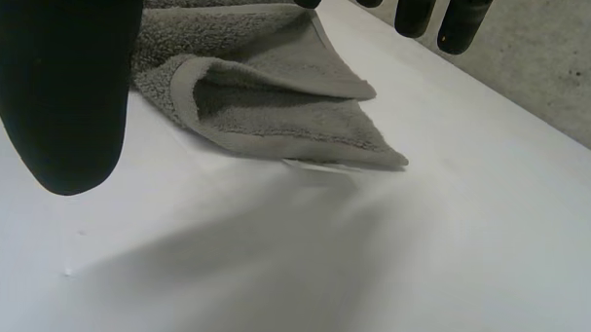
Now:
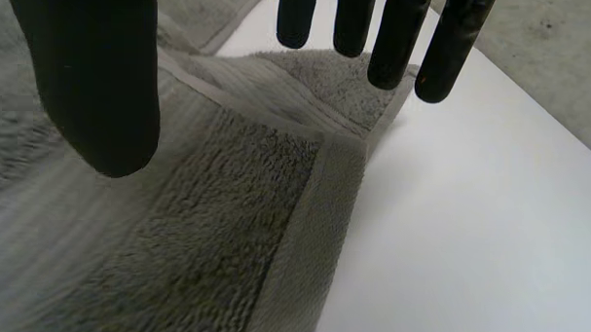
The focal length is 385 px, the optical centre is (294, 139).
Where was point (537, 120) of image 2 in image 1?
[589, 162]
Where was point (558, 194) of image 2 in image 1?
out of view
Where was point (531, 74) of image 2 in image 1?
[569, 119]
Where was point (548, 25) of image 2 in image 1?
[578, 73]
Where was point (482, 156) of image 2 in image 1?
[553, 203]
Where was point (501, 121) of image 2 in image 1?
[558, 167]
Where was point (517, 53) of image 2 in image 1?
[552, 100]
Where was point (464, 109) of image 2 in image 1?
[521, 159]
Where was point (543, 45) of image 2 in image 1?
[577, 91]
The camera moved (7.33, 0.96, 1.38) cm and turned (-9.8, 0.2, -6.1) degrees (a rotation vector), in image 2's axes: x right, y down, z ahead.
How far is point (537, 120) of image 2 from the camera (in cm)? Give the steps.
In image 1: (589, 162)
Lens distortion: small
Corrected for the turn = (589, 162) rotated by (9.8, -0.2, 6.1) degrees = (586, 127)
Parallax in x = 586 - 537 = 49 px
Pixels from centre = 586 - 294 = 292 px
Depth = (focal length * move right - pixels from centre * move ahead) / parallax = (385 * 7.33 - 292 * 1.38) / 49 = (2822.05 - 402.96) / 49 = 2419.09 / 49 = 49.4 cm
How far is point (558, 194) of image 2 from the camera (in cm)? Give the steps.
In image 1: out of view, so can't triangulate
Estimated depth ~ 41.2 cm
